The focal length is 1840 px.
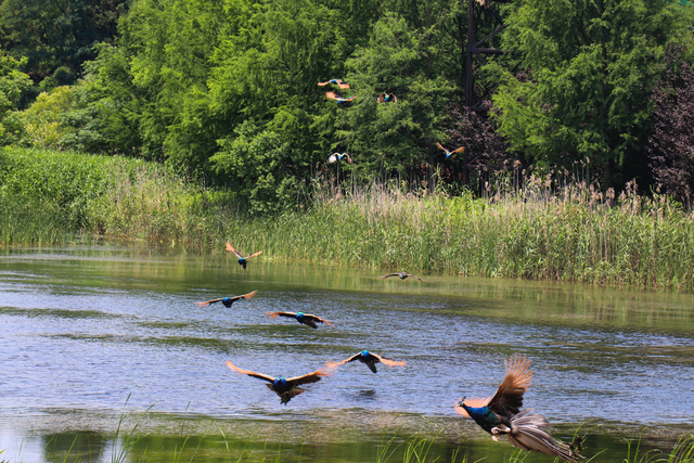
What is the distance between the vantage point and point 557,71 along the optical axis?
54844 mm

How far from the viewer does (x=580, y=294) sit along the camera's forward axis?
36.4 m

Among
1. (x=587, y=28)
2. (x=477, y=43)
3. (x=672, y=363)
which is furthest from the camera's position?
(x=477, y=43)

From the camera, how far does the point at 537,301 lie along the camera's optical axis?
3269 centimetres

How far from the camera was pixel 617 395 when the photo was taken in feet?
56.5

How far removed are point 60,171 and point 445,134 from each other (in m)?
15.4

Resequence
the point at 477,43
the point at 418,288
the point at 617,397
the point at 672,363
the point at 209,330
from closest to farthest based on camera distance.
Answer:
1. the point at 617,397
2. the point at 672,363
3. the point at 209,330
4. the point at 418,288
5. the point at 477,43

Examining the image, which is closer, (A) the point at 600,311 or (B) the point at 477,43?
(A) the point at 600,311

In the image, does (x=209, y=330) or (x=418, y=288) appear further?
(x=418, y=288)

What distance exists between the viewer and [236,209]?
2677 inches

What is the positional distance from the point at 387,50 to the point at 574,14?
414 inches

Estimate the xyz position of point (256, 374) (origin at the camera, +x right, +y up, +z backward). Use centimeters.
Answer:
(-48, -77, -983)

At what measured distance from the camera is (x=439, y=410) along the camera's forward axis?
51.2 feet

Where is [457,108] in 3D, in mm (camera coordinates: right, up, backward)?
(4253, 4735, -71000)

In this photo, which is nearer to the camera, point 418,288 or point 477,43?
point 418,288

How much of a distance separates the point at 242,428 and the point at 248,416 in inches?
31.4

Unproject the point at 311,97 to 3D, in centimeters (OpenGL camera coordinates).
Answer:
(-135, 515, -7037)

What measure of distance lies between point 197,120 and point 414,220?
27172 mm

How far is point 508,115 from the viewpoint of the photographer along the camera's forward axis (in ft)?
191

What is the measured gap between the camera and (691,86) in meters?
50.0

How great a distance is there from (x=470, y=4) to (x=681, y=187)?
18.1 meters

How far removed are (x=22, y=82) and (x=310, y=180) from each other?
55.2 ft

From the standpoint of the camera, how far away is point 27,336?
2152 cm
